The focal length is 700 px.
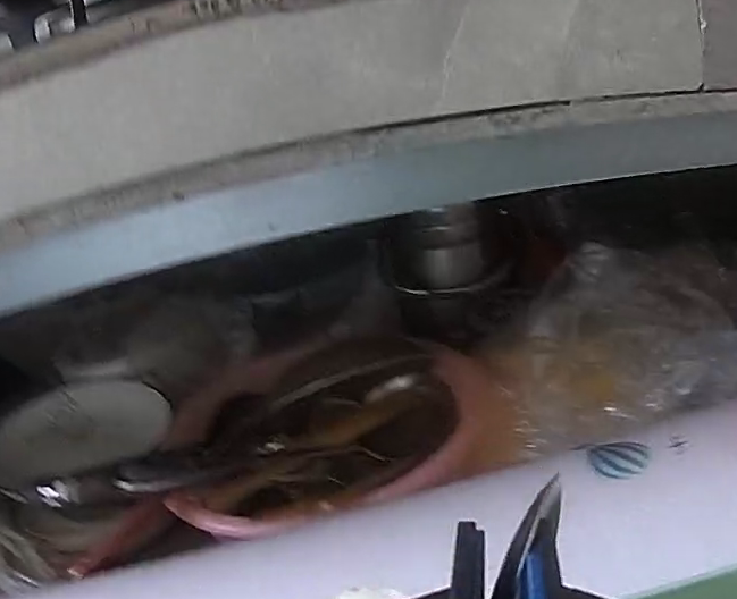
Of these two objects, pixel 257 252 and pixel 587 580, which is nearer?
pixel 587 580

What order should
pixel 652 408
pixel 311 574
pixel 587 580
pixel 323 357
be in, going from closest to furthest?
pixel 587 580
pixel 311 574
pixel 652 408
pixel 323 357

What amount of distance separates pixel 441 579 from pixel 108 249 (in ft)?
0.793

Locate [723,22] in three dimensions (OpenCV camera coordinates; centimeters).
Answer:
(15.5, -13.2, 27.0)

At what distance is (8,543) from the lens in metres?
0.531

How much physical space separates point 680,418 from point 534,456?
4.19 inches

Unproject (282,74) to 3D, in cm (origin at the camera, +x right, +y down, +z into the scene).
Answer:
(-3.6, -8.9, 26.7)

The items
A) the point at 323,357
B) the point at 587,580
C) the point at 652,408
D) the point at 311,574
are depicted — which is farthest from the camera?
the point at 323,357

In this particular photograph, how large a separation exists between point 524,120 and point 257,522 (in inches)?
12.41

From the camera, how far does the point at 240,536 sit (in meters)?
0.453

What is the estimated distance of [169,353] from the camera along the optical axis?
27.66 inches

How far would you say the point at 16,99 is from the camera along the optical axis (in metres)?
0.258

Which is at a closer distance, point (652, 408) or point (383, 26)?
point (383, 26)

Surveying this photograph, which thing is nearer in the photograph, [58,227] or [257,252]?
[58,227]

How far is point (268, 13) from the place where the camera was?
0.258m

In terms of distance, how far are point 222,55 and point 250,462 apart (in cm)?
31.9

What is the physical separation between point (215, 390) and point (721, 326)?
458 mm

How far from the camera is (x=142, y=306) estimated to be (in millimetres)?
732

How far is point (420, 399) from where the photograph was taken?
2.033 feet

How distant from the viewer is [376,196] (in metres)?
0.336

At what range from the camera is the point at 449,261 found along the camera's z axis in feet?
2.582

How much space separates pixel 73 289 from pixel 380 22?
0.202 m

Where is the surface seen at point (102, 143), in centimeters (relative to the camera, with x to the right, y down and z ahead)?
(-11.0, -6.5, 26.8)
